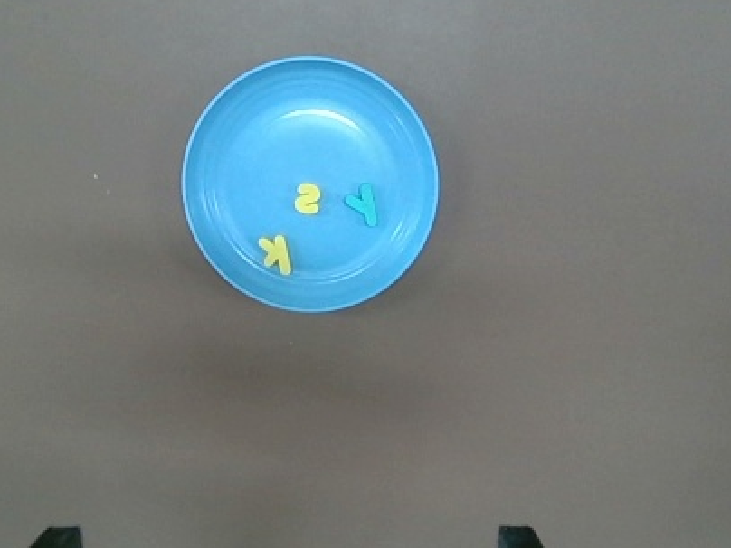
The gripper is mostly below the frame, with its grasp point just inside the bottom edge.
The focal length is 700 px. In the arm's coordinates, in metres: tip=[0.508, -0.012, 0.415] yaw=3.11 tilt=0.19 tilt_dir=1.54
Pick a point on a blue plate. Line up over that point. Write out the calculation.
Blue plate: at (241, 143)
Where the gripper would land: (323, 212)
Gap right in the image ≈ -0.063 m
Gap up in the image ≈ 0.056 m
Image right, in the arm's axes = (cos(yaw), sin(yaw)) = (cos(3.11), sin(3.11)) = (-1.000, 0.032)
Image up, in the arm's axes = (-sin(yaw), cos(yaw)) = (-0.032, -1.000)
Move = gap right × image right + gap up × image up = -0.063 × (-1.000, 0.032) + 0.056 × (-0.032, -1.000) = (0.061, -0.058) m
Target = tip + move = (0.508, -0.012) + (0.061, -0.058) = (0.569, -0.070) m
Length of the move = √(0.061² + (-0.058)²) = 0.084 m
Already lined up (within 0.02 m)? 0.084 ≥ 0.02, so no
